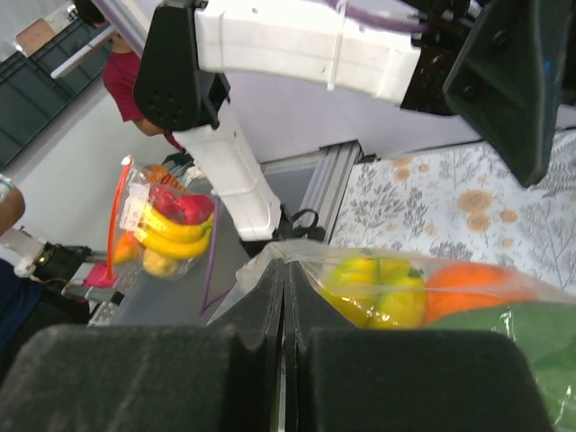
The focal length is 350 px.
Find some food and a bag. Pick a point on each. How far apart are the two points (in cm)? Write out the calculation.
Food: at (160, 265), depth ≈ 76.4 cm
Bag: at (160, 222), depth ≈ 73.6 cm
Difference in the image plane ≈ 9.4 cm
Depth difference = 76.4 - 73.6 = 2.8 cm
Total distance = √(difference in the image plane² + depth difference²) = √(9.4² + 2.8²) = 9.8 cm
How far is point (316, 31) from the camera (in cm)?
27.3
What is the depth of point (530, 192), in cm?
49.8
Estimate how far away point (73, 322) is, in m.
0.923
